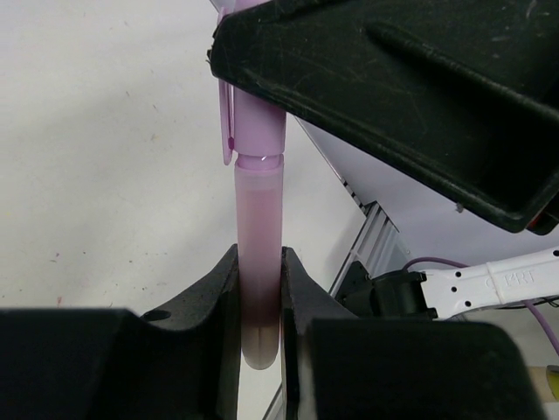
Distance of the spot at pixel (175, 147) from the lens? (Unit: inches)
17.7 inches
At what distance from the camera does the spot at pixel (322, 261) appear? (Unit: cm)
56.7 centimetres
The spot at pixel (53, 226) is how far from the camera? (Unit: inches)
12.7 inches
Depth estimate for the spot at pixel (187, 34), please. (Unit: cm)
54.2 centimetres
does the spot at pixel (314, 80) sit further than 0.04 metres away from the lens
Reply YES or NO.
YES
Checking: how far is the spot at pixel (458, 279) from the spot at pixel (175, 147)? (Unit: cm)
39.7 centimetres
